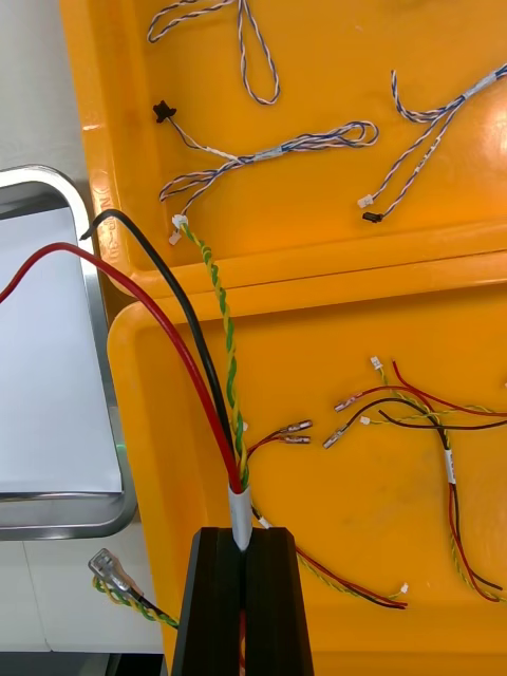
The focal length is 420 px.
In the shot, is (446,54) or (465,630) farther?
(465,630)

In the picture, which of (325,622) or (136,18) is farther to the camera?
(325,622)

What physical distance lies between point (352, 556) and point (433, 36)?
1.134 feet

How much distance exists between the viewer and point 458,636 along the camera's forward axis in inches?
11.82

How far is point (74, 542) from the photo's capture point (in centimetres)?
33.8

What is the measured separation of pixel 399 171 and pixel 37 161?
24.7cm

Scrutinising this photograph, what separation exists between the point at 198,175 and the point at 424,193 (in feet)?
0.476

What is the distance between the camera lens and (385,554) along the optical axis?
0.298 meters

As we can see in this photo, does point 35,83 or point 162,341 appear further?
point 35,83

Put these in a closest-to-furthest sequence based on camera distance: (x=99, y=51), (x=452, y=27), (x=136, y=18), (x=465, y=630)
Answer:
(x=99, y=51) < (x=452, y=27) < (x=136, y=18) < (x=465, y=630)

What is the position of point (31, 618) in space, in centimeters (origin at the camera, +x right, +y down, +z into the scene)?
(-18.5, 24.4, 35.7)

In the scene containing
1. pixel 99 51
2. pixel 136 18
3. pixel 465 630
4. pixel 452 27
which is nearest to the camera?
pixel 99 51

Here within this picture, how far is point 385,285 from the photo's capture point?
211mm

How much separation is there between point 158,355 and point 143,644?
0.859ft

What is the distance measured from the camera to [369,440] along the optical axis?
0.287 meters

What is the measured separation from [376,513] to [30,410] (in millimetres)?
270

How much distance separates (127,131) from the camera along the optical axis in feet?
0.790

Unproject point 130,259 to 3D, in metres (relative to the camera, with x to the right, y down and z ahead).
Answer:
(-0.062, -0.043, 0.227)

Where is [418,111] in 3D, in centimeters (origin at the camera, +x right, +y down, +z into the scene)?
(10.7, -13.9, 25.2)

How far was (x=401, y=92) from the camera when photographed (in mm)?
252

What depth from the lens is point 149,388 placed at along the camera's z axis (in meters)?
0.246

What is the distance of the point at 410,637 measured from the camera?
12.03 inches

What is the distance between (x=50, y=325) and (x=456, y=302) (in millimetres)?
283
